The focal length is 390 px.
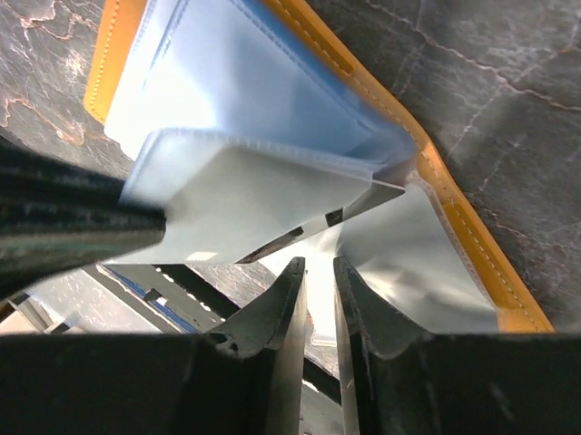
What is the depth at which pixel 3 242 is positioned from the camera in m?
0.068

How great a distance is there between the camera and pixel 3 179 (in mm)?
69

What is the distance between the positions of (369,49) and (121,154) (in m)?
0.153

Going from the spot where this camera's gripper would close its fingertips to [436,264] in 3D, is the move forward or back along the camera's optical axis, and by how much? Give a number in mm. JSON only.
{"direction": "back", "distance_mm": 29}

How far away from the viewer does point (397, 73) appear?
0.094 metres

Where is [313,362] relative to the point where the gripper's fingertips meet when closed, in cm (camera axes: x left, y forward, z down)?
(-0.2, 8.3, 6.8)

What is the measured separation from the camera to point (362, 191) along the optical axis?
10.5 cm

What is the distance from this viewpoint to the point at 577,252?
9.4cm

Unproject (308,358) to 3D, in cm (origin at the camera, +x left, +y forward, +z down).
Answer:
(-1.1, 23.2, 8.4)

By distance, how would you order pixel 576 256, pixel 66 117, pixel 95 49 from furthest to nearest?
pixel 66 117, pixel 95 49, pixel 576 256

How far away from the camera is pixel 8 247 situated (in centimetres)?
7.1

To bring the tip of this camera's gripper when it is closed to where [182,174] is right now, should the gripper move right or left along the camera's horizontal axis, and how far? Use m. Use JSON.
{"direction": "left", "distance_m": 0.034}

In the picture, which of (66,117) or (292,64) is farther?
(66,117)

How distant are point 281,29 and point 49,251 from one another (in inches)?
2.92

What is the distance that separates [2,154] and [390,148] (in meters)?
0.081

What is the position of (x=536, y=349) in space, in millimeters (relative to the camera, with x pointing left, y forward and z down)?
(-21, 31, 11)

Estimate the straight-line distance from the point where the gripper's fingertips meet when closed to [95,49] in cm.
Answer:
12.1

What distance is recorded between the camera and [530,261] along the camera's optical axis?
0.340 feet

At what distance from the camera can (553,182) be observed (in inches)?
3.44

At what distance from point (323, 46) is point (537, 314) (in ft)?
0.324

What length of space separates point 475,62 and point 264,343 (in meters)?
0.073

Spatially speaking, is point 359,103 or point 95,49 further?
point 95,49

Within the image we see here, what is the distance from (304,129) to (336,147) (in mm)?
11

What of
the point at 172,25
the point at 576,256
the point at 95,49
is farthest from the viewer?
the point at 95,49

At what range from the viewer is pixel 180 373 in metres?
0.033

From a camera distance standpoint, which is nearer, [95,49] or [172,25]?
[172,25]

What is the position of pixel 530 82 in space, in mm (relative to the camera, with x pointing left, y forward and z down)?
(-50, 78, -28)
